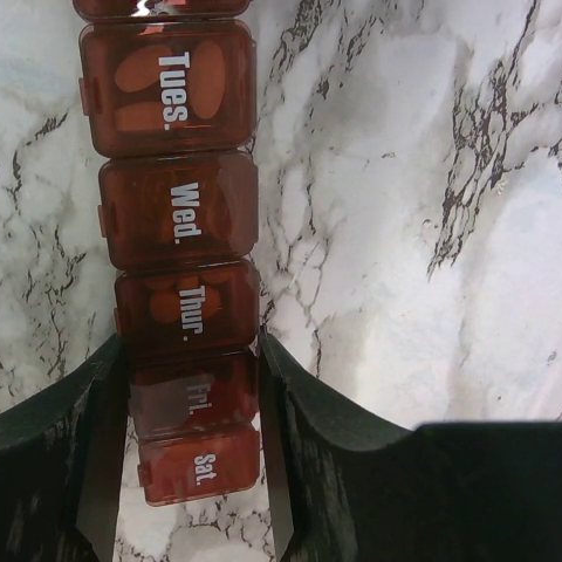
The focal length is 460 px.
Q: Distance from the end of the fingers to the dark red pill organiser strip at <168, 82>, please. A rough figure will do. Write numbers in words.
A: three inches
